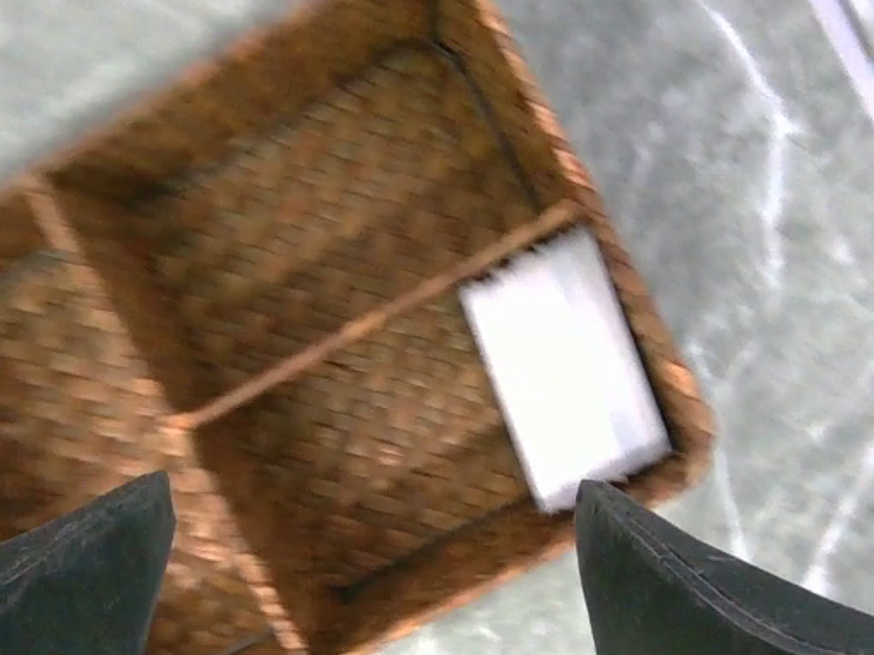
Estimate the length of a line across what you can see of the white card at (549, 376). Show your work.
Real size ~ 5.1 cm
Opposite edges: (495, 397), (635, 345)
Apparent size = sqrt((635 - 495)**2 + (397 - 345)**2) = 149 px
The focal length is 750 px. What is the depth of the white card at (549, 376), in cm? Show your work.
Distance from the camera = focal length * real size / apparent size = 750 * 5.1 / 149 = 25.7 cm
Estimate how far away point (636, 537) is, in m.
0.111
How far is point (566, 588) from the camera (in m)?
0.322
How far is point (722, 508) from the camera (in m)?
0.316
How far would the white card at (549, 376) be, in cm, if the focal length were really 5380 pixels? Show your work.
Distance from the camera = focal length * real size / apparent size = 5380 * 5.1 / 149 = 184.1 cm
